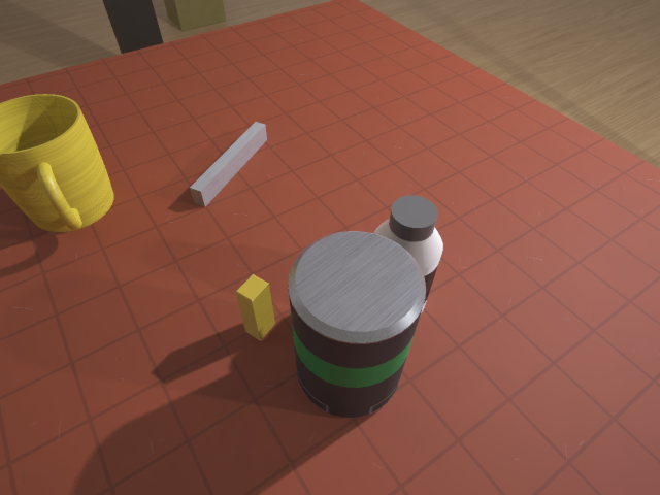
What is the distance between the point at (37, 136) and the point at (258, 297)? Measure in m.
0.280
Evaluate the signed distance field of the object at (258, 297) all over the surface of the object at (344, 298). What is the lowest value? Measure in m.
0.029
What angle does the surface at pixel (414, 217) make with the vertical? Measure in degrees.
90
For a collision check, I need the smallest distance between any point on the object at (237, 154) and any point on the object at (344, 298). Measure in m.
0.175
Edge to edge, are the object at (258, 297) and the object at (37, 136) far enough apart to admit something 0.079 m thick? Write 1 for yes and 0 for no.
1
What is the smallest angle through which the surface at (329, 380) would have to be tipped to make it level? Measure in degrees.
90
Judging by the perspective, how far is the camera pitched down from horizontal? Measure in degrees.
49
